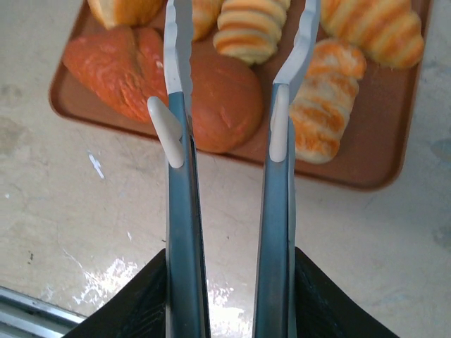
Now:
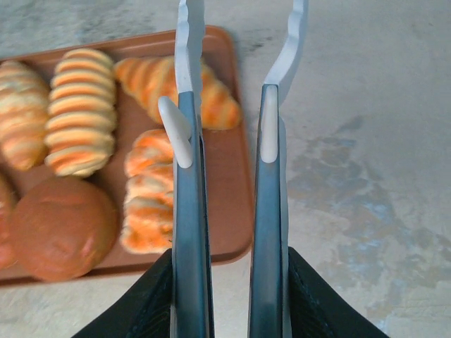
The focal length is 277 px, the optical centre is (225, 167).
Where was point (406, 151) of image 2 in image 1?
out of view
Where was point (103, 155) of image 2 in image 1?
[270, 49]
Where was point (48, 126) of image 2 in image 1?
[228, 3]
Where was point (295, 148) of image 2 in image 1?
out of view
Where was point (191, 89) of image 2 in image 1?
moved
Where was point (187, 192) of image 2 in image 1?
moved
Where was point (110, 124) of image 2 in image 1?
[283, 20]
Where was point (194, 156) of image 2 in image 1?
moved
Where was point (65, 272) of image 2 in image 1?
[213, 143]
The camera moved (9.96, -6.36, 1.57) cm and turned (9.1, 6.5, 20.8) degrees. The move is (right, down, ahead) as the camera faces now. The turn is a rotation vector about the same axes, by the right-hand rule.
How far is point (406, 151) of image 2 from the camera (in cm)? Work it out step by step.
In image 1: out of view, so can't triangulate
Depth by eye ≈ 27.3 cm
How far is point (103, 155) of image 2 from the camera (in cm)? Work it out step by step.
In image 1: (270, 49)
Lens distortion: small
With the camera's turn undone = (270, 49) rotated by (-9.1, -6.5, -20.8) degrees = (203, 95)
Parallax in x = 203 - 103 = 100 px
Pixels from centre = 203 - 225 = -22 px
Depth = (focal length × move right - pixels from centre × move ahead) / parallax = (277 × 9.96 - (-22) × 1.57) / 100 = (2758.92 - (-34.54)) / 100 = 2793.46 / 100 = 27.9 cm
